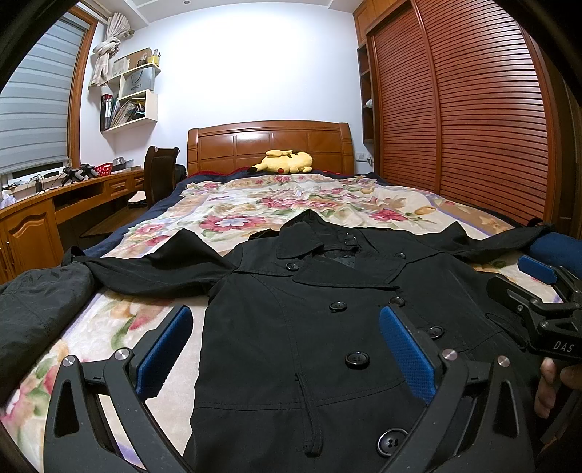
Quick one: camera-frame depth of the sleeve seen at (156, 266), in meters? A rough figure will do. 0.36
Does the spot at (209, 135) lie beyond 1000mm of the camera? yes
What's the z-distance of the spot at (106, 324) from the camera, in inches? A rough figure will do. 9
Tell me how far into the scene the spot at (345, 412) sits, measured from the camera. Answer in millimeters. 134
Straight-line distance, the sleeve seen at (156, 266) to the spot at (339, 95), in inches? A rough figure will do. 79
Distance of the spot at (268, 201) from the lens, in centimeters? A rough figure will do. 93
